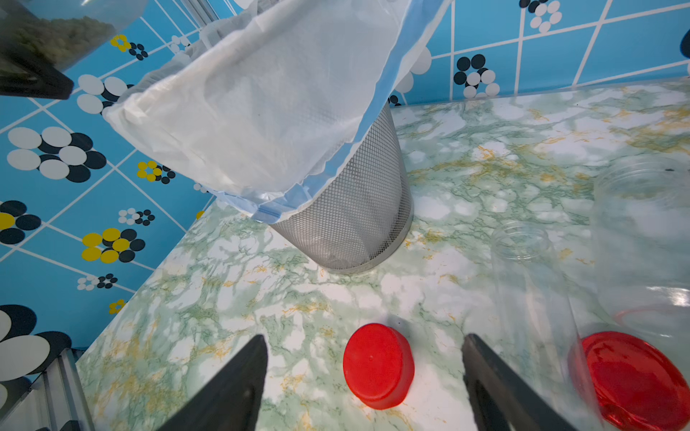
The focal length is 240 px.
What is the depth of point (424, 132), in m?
0.469
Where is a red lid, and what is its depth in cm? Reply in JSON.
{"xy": [377, 361], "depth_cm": 23.6}
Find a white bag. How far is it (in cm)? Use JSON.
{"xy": [257, 121], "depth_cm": 15.1}
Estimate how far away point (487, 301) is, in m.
0.261
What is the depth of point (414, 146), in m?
0.455
